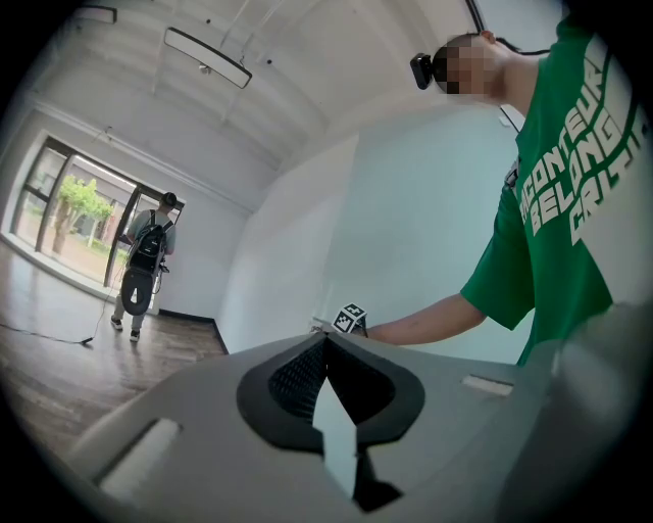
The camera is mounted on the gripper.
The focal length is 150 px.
the spot at (224, 188) depth estimate	1.9 m
the spot at (263, 337) vs the spot at (205, 243) nearer camera	The spot at (263, 337)
the spot at (262, 163) depth from viewpoint	2.3 m
larger camera distance the spot at (194, 229) or the spot at (347, 149)	The spot at (194, 229)
lens-to-spot at (300, 139) distance	2.0 m
